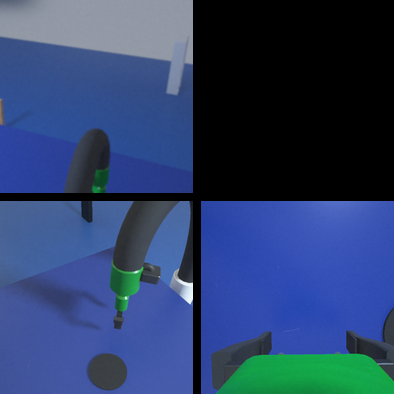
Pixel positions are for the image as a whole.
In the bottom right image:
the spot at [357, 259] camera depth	0.173 metres
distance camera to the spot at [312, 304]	0.180 metres
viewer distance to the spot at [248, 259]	0.181 metres
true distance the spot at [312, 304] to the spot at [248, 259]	0.097 metres
